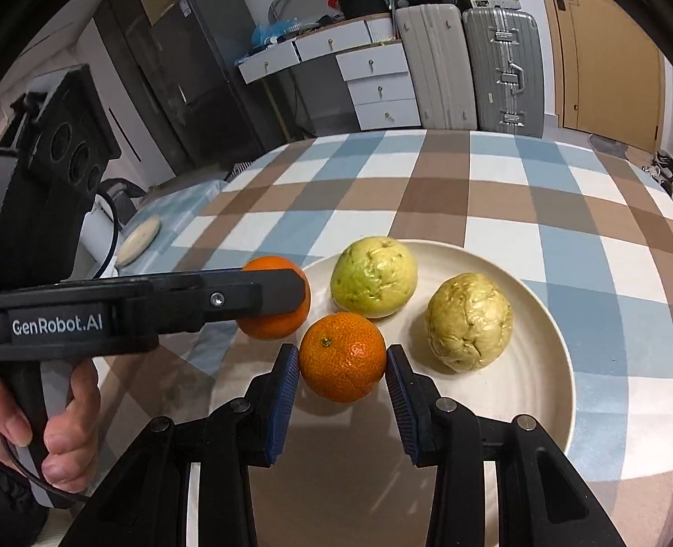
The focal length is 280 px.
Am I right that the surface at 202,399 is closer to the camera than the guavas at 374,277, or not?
No.
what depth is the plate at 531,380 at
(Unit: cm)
11.9 centimeters.
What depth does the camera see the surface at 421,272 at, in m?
0.185 meters.
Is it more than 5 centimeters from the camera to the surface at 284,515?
Yes.
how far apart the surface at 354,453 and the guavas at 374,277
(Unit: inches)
4.0 inches.
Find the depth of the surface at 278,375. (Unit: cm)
9.4 centimeters.
